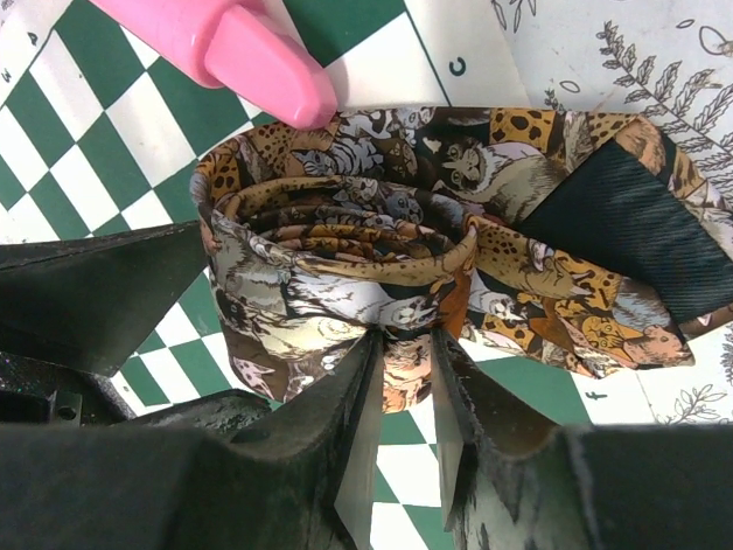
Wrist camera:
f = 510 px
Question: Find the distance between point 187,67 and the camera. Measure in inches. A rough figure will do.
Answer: Maybe 6 in.

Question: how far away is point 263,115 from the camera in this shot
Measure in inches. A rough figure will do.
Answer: Around 7 in.

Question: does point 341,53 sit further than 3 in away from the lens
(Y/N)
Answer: Y

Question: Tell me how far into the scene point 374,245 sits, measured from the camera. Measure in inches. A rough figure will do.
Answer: The depth is 5 in.

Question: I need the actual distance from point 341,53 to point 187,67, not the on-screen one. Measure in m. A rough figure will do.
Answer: That's roughly 0.04 m.

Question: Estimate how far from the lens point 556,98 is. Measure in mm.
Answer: Its depth is about 127 mm.

